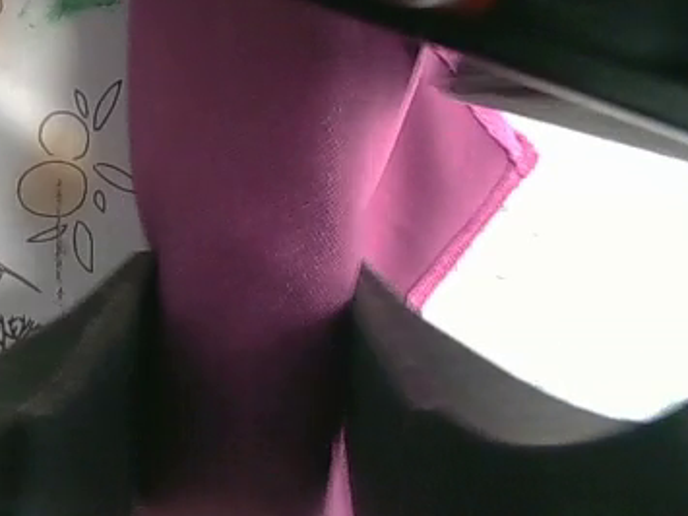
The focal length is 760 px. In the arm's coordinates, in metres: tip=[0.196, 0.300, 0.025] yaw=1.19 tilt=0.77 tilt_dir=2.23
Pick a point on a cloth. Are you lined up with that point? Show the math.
Cloth: pixel (307, 154)
Where the gripper would land if lowered straight down: (241, 269)
Error right in the picture ≈ -0.002 m
Error up in the picture ≈ 0.029 m
Picture right, in the arm's axes = (cos(yaw), sin(yaw)) = (cos(1.19), sin(1.19)) = (0.372, 0.928)
Picture up, in the arm's axes = (-sin(yaw), cos(yaw)) = (-0.928, 0.372)
Move = error right · picture right + error up · picture up = -0.002 · (0.372, 0.928) + 0.029 · (-0.928, 0.372) = (-0.028, 0.009) m
Goal = tip + move = (0.196, 0.300) + (-0.028, 0.009) = (0.168, 0.309) m
Distance to move = √((-0.028)² + 0.009²) = 0.029 m
Lined up (within 0.02 m)? 0.029 ≥ 0.02, so no
